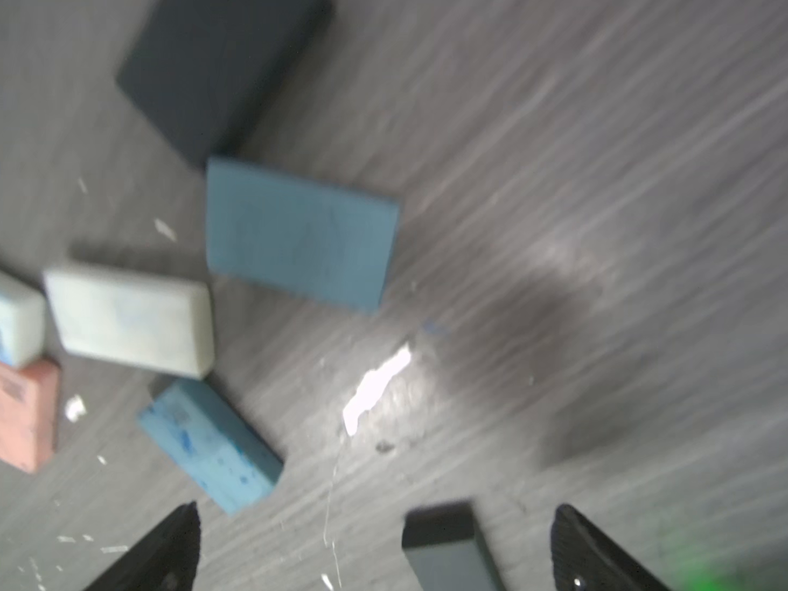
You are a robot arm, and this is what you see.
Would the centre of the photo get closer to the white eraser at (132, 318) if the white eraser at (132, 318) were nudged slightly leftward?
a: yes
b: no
b
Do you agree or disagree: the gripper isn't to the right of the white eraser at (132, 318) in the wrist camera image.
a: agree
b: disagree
b
